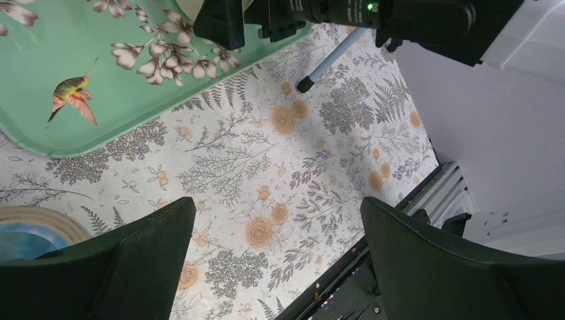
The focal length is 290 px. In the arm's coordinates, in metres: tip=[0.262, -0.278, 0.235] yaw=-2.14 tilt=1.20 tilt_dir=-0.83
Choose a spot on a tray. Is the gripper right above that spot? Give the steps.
Tray: at (59, 36)
Going straight down, the gripper lands at: (174, 218)
Gap right in the picture ≈ -0.136 m
Gap up in the picture ≈ 0.180 m
Picture right, in the arm's axes = (cos(yaw), sin(yaw)) = (cos(-2.14), sin(-2.14)) = (-0.539, -0.842)
Picture up, in the arm's axes = (-sin(yaw), cos(yaw)) = (0.842, -0.539)
Move = gap right * picture right + gap up * picture up = -0.136 * (-0.539, -0.842) + 0.180 * (0.842, -0.539) = (0.225, 0.017) m
Goal = tip + move = (0.262, -0.278) + (0.225, 0.017) = (0.487, -0.261) m
Length of the move = sqrt(0.225^2 + 0.017^2) = 0.226 m
Lined up (within 0.02 m)? 0.226 >= 0.02, so no
